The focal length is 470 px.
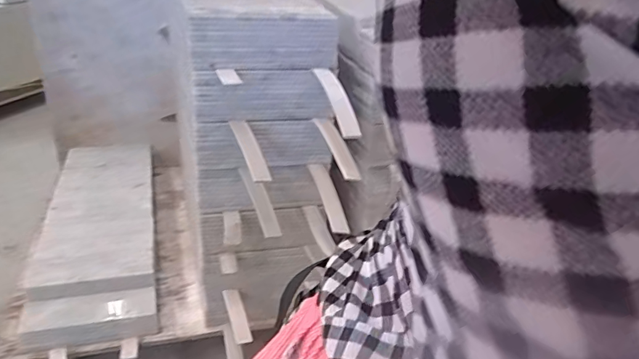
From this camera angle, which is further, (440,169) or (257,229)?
(257,229)

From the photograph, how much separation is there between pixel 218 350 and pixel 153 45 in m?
1.163

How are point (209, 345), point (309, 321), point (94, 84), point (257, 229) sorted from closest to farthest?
point (309, 321)
point (257, 229)
point (209, 345)
point (94, 84)

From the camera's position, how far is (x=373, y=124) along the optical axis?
3.641ft

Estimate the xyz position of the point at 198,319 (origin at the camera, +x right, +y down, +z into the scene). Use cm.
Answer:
(-31.1, 36.0, 115.7)

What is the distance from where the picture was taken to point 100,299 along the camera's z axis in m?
1.107

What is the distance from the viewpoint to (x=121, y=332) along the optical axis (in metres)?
1.072

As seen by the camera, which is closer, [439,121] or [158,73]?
[439,121]

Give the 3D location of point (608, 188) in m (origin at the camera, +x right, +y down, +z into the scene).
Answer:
(0.044, 0.002, 0.076)

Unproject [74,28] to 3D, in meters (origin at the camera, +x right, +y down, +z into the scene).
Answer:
(-0.866, -0.530, 1.618)

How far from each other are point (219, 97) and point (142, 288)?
1.800 ft

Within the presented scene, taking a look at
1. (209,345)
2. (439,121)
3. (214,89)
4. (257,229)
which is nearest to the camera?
(439,121)

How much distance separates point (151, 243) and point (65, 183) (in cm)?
47.6

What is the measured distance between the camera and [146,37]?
175.9 centimetres

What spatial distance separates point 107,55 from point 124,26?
0.405 ft

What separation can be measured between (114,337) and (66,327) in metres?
0.113

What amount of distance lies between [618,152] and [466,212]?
2.7 centimetres

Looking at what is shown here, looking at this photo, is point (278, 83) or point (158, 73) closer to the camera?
point (278, 83)

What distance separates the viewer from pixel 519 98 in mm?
81

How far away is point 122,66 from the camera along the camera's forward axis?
5.806 ft

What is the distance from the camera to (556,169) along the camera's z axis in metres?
0.079

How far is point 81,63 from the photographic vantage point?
1689 millimetres

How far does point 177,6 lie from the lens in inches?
68.39
